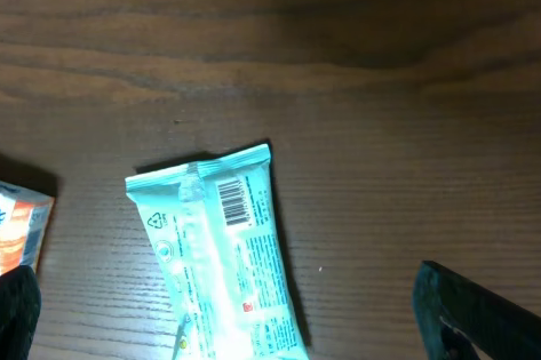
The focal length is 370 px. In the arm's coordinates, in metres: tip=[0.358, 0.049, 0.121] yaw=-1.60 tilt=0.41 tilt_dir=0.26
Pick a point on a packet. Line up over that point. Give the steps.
Packet: at (201, 199)
Where the gripper would land: (245, 218)
Gap right in the picture ≈ -0.024 m
Gap up in the picture ≈ 0.010 m
Picture right, in the arm's axes = (cos(yaw), sin(yaw)) = (cos(-1.60), sin(-1.60)) = (-0.029, -1.000)
Picture up, in the arm's axes = (-sin(yaw), cos(yaw)) = (1.000, -0.029)
Move = gap right × picture right + gap up × picture up = -0.024 × (-0.029, -1.000) + 0.010 × (1.000, -0.029) = (0.011, 0.024) m
New position = tip + move = (0.358, 0.049) + (0.011, 0.024) = (0.369, 0.073) m
Length of the move = √(0.011² + 0.024²) = 0.026 m
Already lined up (within 0.02 m)? 0.026 ≥ 0.02, so no
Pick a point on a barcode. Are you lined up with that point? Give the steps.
Barcode: at (231, 191)
Where the gripper would land: (245, 218)
Gap right in the picture ≈ -0.008 m
Gap up in the picture ≈ 0.015 m
Picture right, in the arm's axes = (cos(yaw), sin(yaw)) = (cos(-1.60), sin(-1.60)) = (-0.029, -1.000)
Picture up, in the arm's axes = (-sin(yaw), cos(yaw)) = (1.000, -0.029)
Move = gap right × picture right + gap up × picture up = -0.008 × (-0.029, -1.000) + 0.015 × (1.000, -0.029) = (0.015, 0.008) m
New position = tip + move = (0.358, 0.049) + (0.015, 0.008) = (0.373, 0.057) m
Length of the move = √(0.015² + 0.008²) = 0.017 m
Lined up (within 0.02 m)? 0.017 < 0.02, so yes
